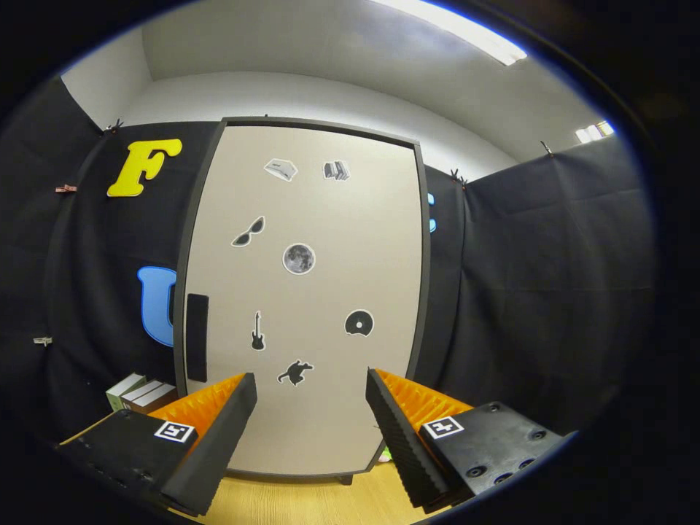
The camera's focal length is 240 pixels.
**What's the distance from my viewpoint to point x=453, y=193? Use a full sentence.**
The distance between the lens and point x=453, y=193 is 119.1 centimetres.

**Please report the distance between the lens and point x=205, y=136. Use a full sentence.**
The picture puts point x=205, y=136 at a depth of 77.2 centimetres.

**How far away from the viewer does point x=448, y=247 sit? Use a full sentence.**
The depth at point x=448, y=247 is 115.5 centimetres.

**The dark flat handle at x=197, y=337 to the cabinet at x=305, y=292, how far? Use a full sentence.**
Going straight from the dark flat handle at x=197, y=337 to the cabinet at x=305, y=292 covers 17.9 centimetres.

